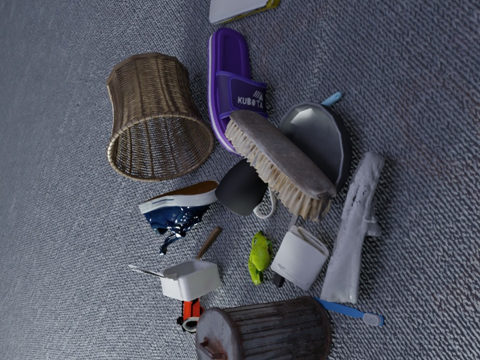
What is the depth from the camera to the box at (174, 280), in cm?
129.6
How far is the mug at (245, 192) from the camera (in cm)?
118.9
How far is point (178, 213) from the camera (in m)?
1.31
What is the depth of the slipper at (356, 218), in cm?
97.2
